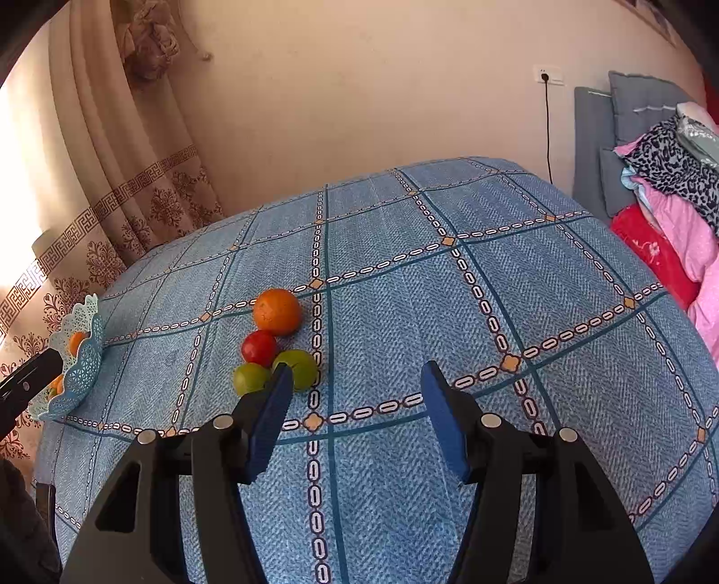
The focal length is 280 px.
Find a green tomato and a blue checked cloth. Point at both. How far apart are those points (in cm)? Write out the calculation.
Green tomato: pixel (303, 365), depth ≈ 16.7 cm
Blue checked cloth: pixel (465, 264), depth ≈ 21.7 cm
Offset in the image plane ≈ 14.2 cm
Depth offset = 21.7 - 16.7 = 5.0 cm
Distance = sqrt(offset in the image plane^2 + depth offset^2) = sqrt(14.2^2 + 5.0^2) = 15.1 cm
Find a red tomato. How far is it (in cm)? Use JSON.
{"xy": [258, 349], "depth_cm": 18.6}
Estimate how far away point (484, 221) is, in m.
0.252
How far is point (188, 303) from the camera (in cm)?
28.5
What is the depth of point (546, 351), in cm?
14.2
